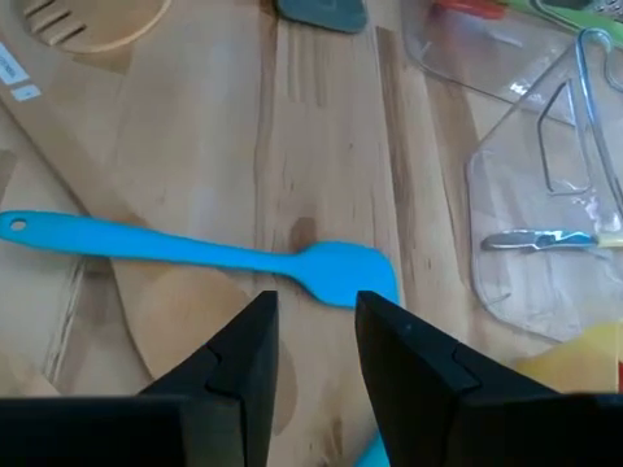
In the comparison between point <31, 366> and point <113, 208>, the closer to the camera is point <31, 366>.
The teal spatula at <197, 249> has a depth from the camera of 20.3 centimetres.
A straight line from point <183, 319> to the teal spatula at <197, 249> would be 3.4 centimetres long.
